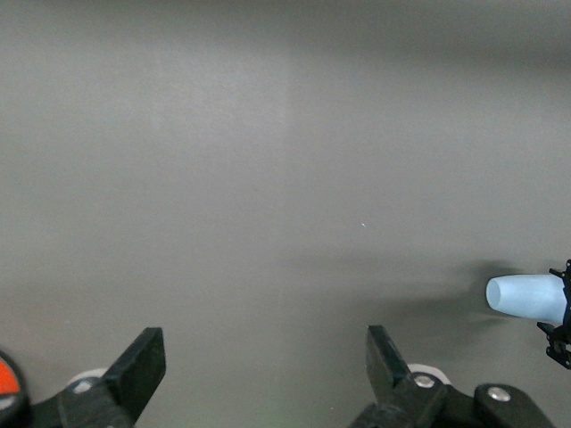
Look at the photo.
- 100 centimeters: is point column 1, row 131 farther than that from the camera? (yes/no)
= no
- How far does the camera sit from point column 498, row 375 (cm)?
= 63.5
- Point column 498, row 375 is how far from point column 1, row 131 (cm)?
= 96.4
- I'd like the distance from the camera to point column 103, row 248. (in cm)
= 59.1
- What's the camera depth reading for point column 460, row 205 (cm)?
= 58.6
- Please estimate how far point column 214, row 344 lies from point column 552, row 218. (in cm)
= 63.2
